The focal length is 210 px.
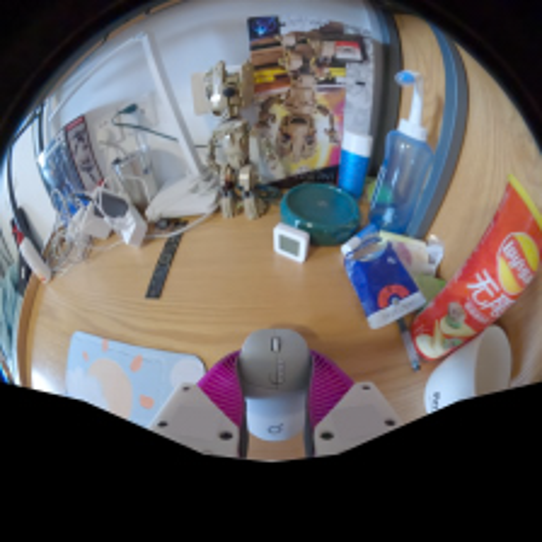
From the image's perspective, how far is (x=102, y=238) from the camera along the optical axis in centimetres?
33.0

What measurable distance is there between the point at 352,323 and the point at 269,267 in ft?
0.40

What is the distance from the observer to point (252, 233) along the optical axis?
0.31m

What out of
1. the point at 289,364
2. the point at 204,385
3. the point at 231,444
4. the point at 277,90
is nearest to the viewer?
the point at 231,444

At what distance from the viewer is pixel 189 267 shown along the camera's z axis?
278 mm

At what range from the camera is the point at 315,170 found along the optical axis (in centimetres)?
34.1

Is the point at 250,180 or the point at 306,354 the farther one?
the point at 250,180

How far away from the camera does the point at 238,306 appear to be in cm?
23.9

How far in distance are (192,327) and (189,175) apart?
1.076 ft

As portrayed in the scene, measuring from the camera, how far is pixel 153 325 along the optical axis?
225 mm

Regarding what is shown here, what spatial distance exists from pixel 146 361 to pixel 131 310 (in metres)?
0.08

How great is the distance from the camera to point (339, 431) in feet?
0.21

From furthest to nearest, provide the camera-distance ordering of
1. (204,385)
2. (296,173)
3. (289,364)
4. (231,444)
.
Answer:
(296,173) → (289,364) → (204,385) → (231,444)

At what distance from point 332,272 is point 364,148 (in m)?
0.19

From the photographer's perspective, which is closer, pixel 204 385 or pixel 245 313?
pixel 204 385

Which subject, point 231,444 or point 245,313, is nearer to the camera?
point 231,444

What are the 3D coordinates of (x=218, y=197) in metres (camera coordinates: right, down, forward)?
(-0.090, -0.126, 0.342)

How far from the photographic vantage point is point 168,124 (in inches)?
11.89

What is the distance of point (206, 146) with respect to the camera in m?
0.32

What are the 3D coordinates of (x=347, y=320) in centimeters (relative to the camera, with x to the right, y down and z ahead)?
(8.4, 5.6, 22.1)

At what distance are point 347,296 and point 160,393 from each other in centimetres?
24.0

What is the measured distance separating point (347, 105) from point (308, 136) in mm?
89

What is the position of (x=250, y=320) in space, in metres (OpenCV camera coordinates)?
(-0.023, 0.055, 0.228)
